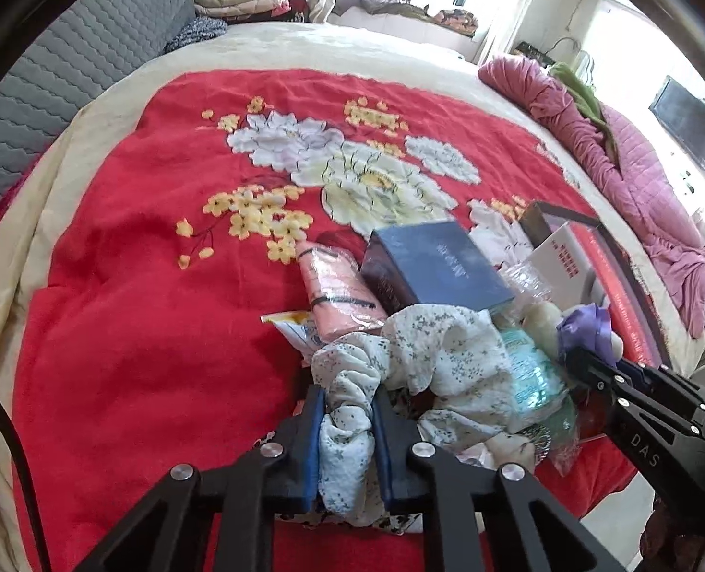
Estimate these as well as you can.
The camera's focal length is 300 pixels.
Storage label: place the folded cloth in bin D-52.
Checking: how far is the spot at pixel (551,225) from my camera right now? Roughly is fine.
13 inches

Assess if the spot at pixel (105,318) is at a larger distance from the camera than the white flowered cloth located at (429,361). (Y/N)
Y

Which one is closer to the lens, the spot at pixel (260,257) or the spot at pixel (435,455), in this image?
The spot at pixel (435,455)

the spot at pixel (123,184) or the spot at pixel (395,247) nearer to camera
The spot at pixel (395,247)

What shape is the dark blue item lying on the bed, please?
Rectangular, like a box

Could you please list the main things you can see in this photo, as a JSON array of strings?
["bedspread", "patterned cloth", "dark blue box", "pink packet", "box lid or tray", "white box", "pink quilt", "plastic-wrapped items", "gripper jaws"]

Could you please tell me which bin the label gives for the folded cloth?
The label gives bin D-52 for the folded cloth.

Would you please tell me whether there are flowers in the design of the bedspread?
Yes, the bedspread has flowers in its design.

